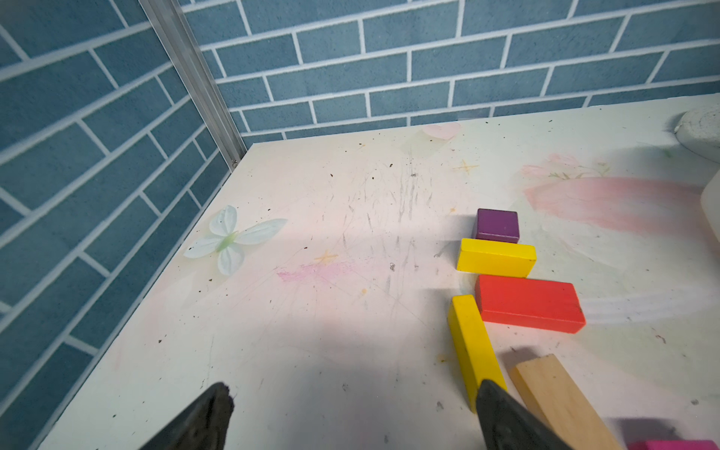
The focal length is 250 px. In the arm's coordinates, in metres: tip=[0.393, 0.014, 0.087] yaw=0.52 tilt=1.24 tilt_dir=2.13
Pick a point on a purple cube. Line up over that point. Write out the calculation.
Purple cube: at (497, 225)
Where the gripper would land: (369, 427)
Error right in the image ≈ 0.113 m
Error up in the image ≈ 0.119 m
Image right, in the arm's axes = (cos(yaw), sin(yaw)) = (cos(0.52), sin(0.52)) = (0.868, 0.497)
Image up, in the arm's axes = (-sin(yaw), cos(yaw)) = (-0.497, 0.868)
Move = error right × image right + error up × image up = 0.113 × (0.868, 0.497) + 0.119 × (-0.497, 0.868) = (0.039, 0.159) m
Target = tip + move = (0.393, 0.014) + (0.039, 0.159) = (0.432, 0.173) m
Distance to move = √(0.039² + 0.159²) = 0.164 m
Lined up already (within 0.02 m)? 0.164 ≥ 0.02, so no
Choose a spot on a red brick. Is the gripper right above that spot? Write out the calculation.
Red brick: at (530, 304)
Where the gripper would land: (369, 427)
Error right in the image ≈ 0.114 m
Error up in the image ≈ 0.058 m
Image right, in the arm's axes = (cos(yaw), sin(yaw)) = (cos(0.52), sin(0.52)) = (0.868, 0.497)
Image up, in the arm's axes = (-sin(yaw), cos(yaw)) = (-0.497, 0.868)
Move = error right × image right + error up × image up = 0.114 × (0.868, 0.497) + 0.058 × (-0.497, 0.868) = (0.070, 0.107) m
Target = tip + move = (0.393, 0.014) + (0.070, 0.107) = (0.463, 0.121) m
Distance to move = √(0.070² + 0.107²) = 0.128 m
Lined up (within 0.02 m)? 0.128 ≥ 0.02, so no
